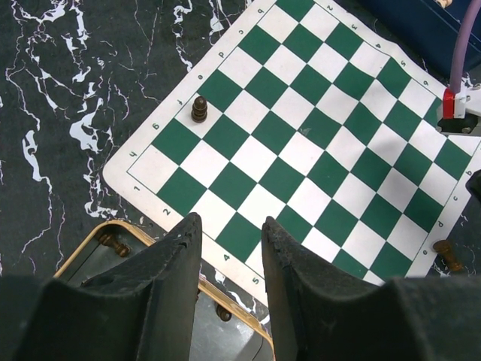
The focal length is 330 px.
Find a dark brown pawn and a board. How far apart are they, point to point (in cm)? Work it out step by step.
Dark brown pawn: pixel (200, 105), depth: about 30.8 cm
Board: pixel (317, 150), depth: about 35.2 cm
Difference in the image plane: about 12.8 cm
Depth difference = 35.2 - 30.8 = 4.4 cm
Total distance = sqrt(difference in the image plane^2 + depth difference^2) = sqrt(12.8^2 + 4.4^2) = 13.5 cm
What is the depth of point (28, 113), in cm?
32.1
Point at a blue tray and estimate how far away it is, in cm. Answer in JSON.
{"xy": [423, 24], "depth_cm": 36.3}
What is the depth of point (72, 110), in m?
0.328
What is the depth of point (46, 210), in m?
0.308
